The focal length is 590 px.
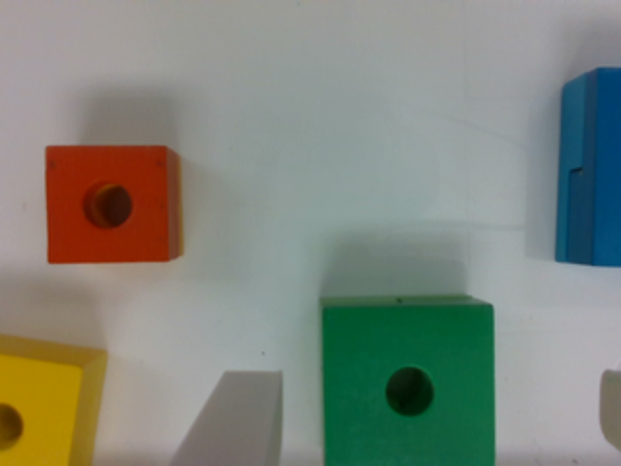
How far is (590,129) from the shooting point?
216 millimetres

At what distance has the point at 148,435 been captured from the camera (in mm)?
233

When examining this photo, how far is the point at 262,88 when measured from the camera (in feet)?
0.762

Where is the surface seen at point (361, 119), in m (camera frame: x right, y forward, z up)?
(0.020, 0.234, 0.044)

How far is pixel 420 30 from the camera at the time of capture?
23.4 cm

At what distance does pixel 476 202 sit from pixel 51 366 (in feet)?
0.549

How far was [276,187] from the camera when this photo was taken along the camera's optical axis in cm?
23.3

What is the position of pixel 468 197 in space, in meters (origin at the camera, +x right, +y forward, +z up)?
(0.062, 0.237, 0.014)

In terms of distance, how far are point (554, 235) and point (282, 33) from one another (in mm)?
134

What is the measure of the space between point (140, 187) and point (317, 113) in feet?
0.244

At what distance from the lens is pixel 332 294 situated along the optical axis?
235mm

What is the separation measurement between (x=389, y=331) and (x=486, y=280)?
54mm

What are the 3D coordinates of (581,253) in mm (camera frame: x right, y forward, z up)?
(99, 220, -8)

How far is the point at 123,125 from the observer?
0.230 meters

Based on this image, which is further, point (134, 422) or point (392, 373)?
point (134, 422)

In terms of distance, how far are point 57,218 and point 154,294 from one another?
4.9cm

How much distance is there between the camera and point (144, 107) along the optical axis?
0.231m

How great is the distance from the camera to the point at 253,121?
0.763ft

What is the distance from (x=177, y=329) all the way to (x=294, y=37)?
0.122m

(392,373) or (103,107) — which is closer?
(392,373)
